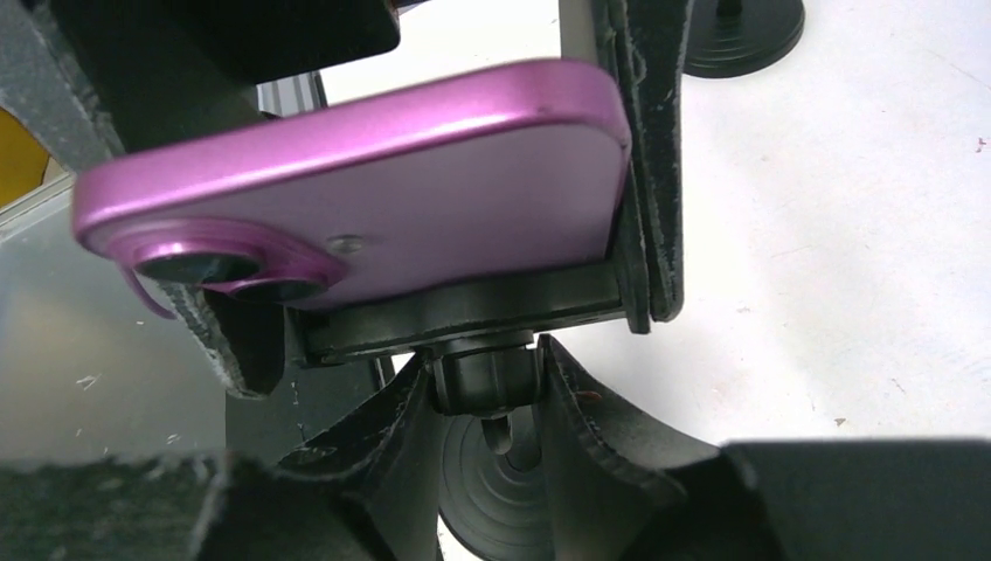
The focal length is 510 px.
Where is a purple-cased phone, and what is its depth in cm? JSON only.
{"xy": [438, 184], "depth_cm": 6.5}
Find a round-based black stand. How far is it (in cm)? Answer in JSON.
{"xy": [745, 32], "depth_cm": 40.3}
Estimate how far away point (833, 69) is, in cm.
37.4
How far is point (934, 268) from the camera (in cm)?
28.6
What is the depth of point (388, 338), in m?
0.113
